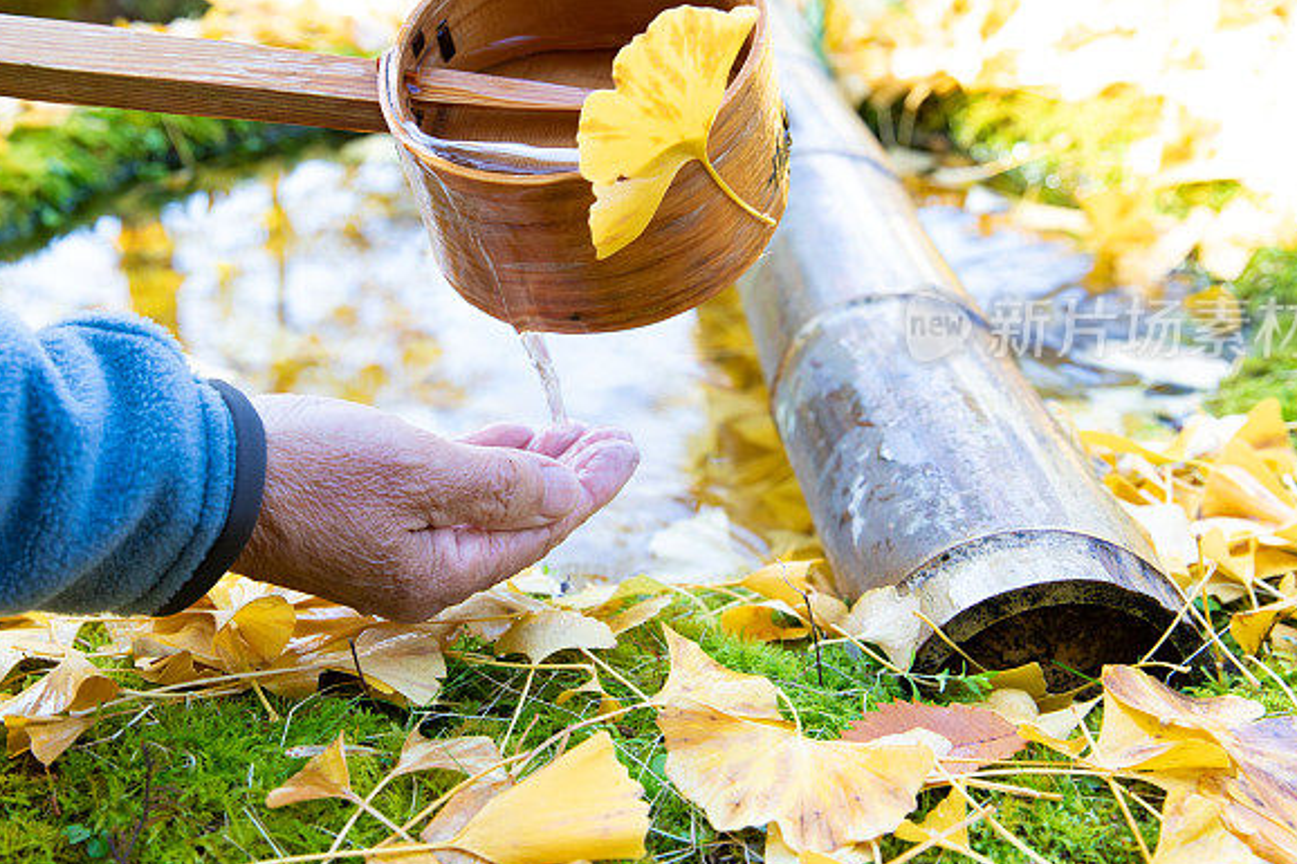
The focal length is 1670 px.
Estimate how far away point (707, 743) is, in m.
0.599
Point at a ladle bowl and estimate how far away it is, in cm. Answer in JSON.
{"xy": [532, 155], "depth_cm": 67.1}
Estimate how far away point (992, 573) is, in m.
0.672
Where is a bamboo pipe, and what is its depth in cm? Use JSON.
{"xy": [930, 427], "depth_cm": 77.0}
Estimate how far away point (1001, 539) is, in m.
0.685
